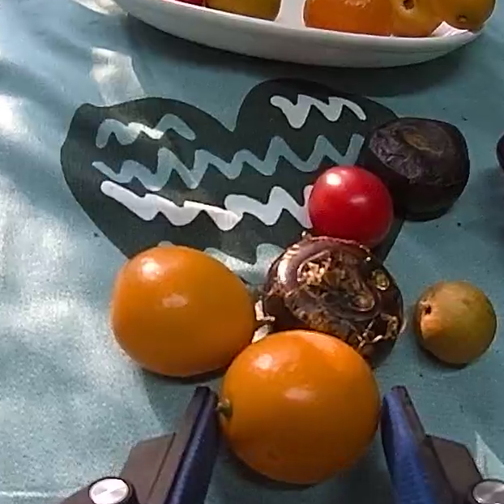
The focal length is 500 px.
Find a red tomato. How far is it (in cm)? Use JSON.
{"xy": [352, 203], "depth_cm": 16.0}
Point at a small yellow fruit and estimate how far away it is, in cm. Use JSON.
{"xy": [455, 320], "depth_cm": 14.0}
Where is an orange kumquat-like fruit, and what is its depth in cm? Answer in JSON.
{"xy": [299, 405], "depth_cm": 10.7}
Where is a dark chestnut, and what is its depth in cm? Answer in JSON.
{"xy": [416, 164], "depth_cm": 18.1}
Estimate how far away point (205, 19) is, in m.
0.19
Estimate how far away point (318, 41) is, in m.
0.20
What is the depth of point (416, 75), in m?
0.26
